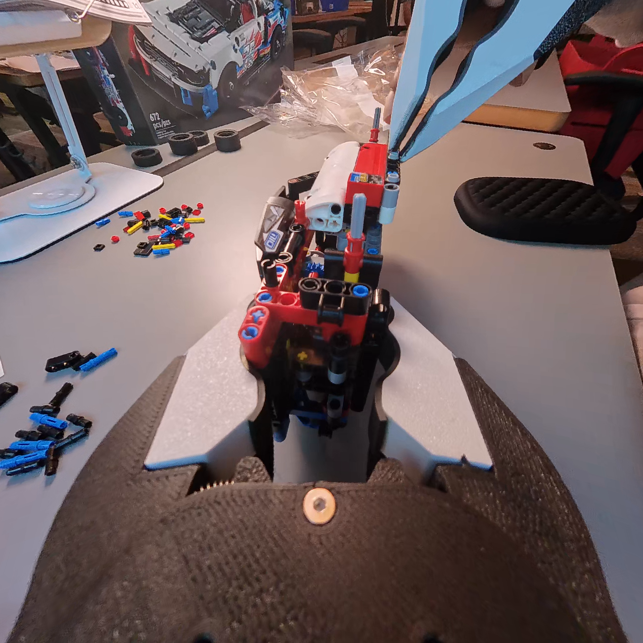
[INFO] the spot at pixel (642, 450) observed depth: 6.5 inches.
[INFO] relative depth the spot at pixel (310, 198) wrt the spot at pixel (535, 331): -3.6 inches.
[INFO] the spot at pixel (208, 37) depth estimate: 18.8 inches.
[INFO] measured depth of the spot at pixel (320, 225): 5.1 inches.
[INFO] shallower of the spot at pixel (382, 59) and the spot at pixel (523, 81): The spot at pixel (382, 59).
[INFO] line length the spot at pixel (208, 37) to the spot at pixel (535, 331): 27.0 inches.
